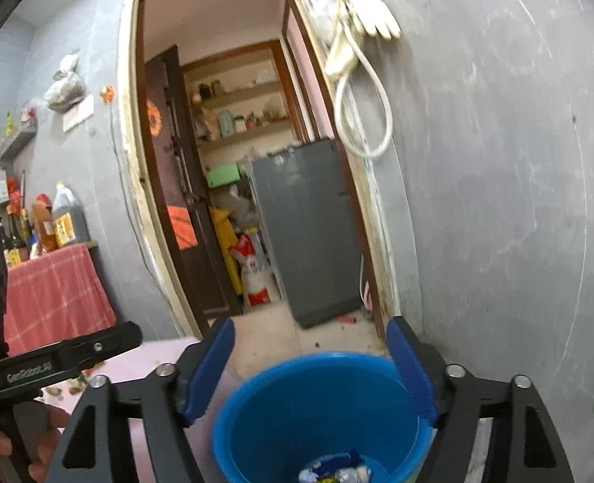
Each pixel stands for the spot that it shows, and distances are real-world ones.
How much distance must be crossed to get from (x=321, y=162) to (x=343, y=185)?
0.470 ft

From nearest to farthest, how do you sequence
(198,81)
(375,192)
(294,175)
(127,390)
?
(127,390)
(375,192)
(294,175)
(198,81)

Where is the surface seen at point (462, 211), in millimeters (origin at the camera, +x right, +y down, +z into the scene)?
(389, -74, 506)

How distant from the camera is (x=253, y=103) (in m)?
1.90

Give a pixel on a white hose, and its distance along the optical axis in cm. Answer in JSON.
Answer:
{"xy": [362, 113], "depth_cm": 71.2}

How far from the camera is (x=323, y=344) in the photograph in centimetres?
106.6

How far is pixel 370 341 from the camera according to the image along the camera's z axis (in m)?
0.98

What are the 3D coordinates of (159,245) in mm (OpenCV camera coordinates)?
(-445, 8, 736)

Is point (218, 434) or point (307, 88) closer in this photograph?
point (218, 434)

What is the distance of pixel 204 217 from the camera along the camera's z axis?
4.923 ft

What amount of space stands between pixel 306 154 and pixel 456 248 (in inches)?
29.97

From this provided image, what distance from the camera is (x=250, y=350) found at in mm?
1174

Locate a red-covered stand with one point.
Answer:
[53, 294]

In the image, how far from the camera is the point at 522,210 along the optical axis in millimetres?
318

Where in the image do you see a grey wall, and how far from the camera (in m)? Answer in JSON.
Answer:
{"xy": [516, 223], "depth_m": 0.341}

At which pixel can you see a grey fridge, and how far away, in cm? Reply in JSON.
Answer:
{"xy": [305, 228], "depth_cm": 113.7}

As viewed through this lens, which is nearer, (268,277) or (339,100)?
(339,100)

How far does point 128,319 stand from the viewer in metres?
0.74

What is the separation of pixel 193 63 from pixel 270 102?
802 millimetres

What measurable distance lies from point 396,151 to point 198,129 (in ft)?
5.48

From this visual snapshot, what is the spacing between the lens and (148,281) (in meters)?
0.73
